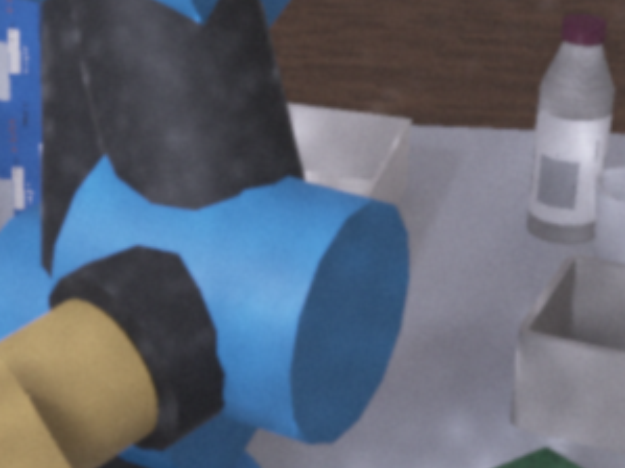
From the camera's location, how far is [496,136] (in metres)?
1.506

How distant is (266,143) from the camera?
80.5cm

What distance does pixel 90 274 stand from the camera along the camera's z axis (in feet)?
2.552

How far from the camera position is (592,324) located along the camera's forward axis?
117.3 centimetres

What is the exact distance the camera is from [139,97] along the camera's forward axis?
800 millimetres

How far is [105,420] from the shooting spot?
2.478 feet

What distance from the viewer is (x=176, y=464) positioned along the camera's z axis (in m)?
0.873

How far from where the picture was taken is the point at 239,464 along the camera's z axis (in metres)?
0.976
